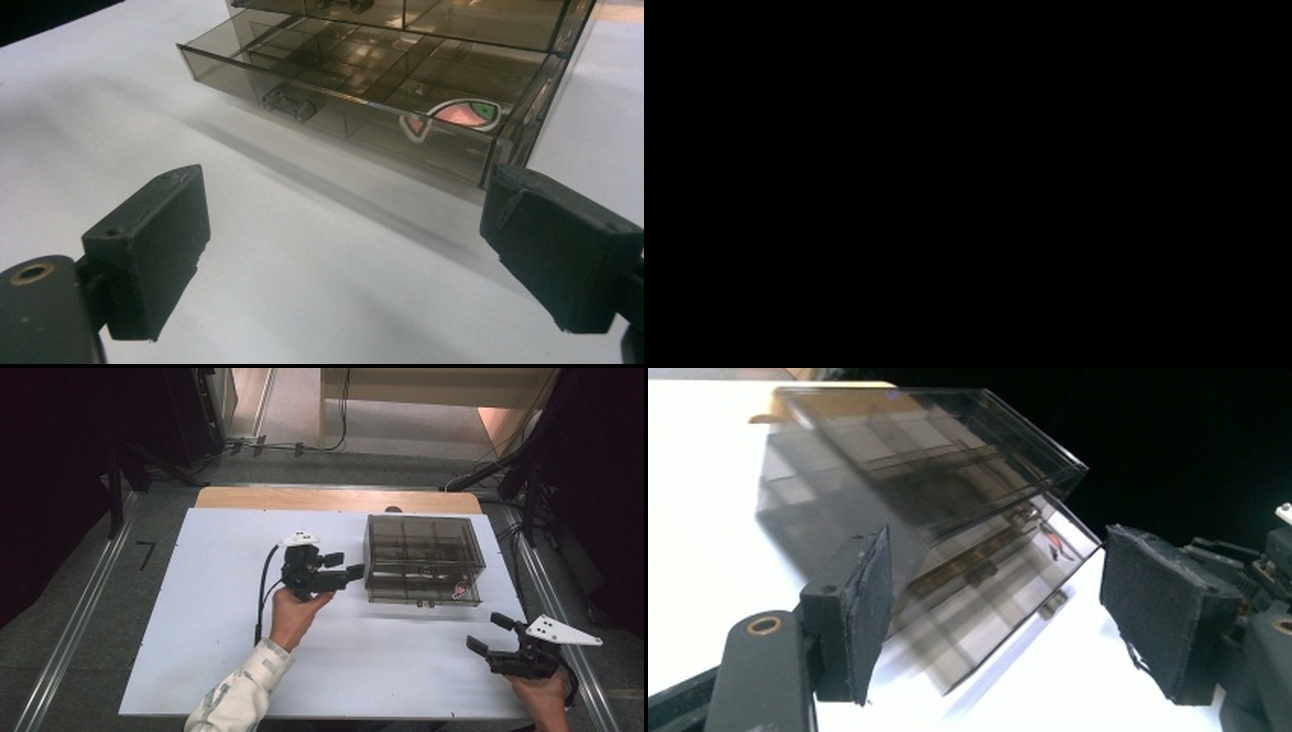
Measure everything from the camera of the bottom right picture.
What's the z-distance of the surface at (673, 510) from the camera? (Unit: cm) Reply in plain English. The surface at (673, 510) has a depth from the camera of 24.6 centimetres.
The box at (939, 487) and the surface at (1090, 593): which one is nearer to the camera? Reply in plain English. In this photo, of the box at (939, 487) and the surface at (1090, 593), the one closer to the camera is the box at (939, 487).
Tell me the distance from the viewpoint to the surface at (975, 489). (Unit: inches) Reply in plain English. The range from the camera to the surface at (975, 489) is 9.2 inches.
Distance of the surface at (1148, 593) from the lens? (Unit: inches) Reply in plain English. From the viewpoint of this photo, the surface at (1148, 593) is 3.3 inches away.
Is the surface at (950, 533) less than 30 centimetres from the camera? yes
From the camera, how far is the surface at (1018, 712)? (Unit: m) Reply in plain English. The range from the camera to the surface at (1018, 712) is 0.267 metres.
